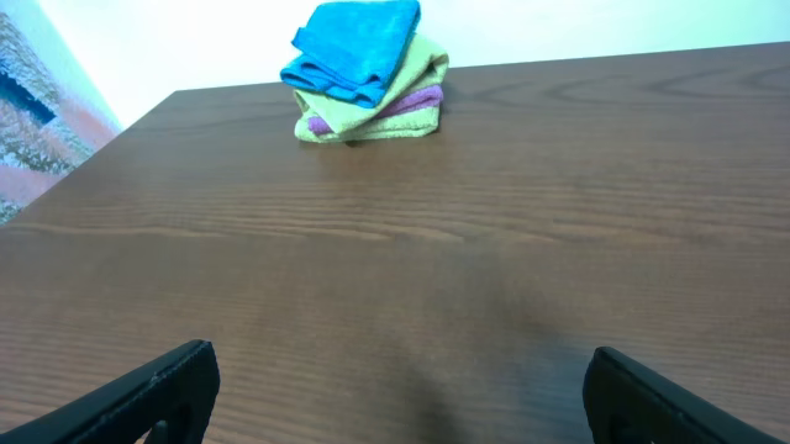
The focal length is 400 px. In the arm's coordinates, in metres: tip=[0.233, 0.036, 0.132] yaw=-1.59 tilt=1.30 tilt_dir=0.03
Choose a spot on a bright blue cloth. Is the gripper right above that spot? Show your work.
Bright blue cloth: pixel (352, 41)
Spot straight below the gripper: below the picture
Error right in the picture ≈ -0.059 m
Error up in the picture ≈ 0.402 m
Picture right, in the arm's axes = (cos(yaw), sin(yaw)) = (cos(-1.59), sin(-1.59)) = (-0.019, -1.000)
Picture up, in the arm's axes = (-sin(yaw), cos(yaw)) = (1.000, -0.019)
Move = error right × picture right + error up × picture up = -0.059 × (-0.019, -1.000) + 0.402 × (1.000, -0.019) = (0.403, 0.051) m
New position = tip + move = (0.233, 0.036) + (0.403, 0.051) = (0.636, 0.087) m
Distance to move = √(0.403² + 0.051²) = 0.406 m
Lined up (within 0.02 m)? 0.406 ≥ 0.02, so no
